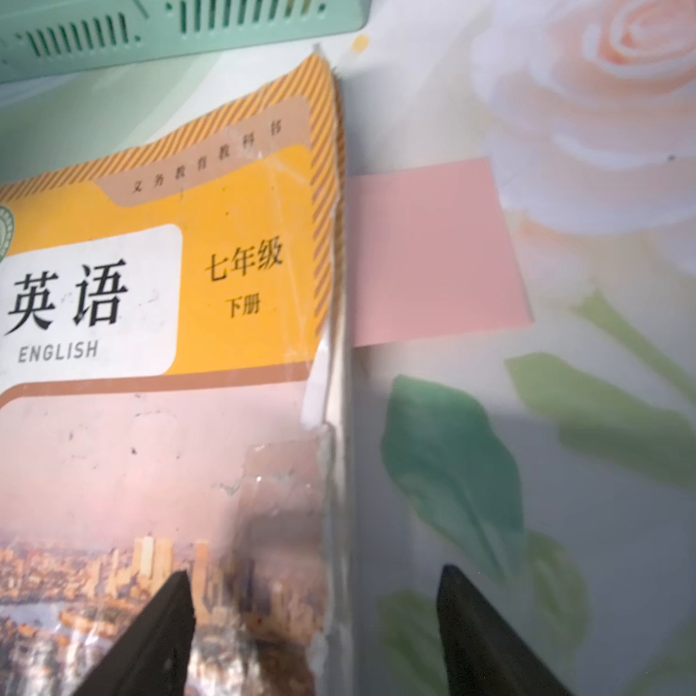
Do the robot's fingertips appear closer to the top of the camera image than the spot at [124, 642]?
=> yes
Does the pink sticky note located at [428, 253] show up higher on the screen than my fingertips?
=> yes
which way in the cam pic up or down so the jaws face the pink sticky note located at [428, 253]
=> up
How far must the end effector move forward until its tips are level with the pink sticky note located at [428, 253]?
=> 2.2 inches
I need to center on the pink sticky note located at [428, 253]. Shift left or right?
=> right
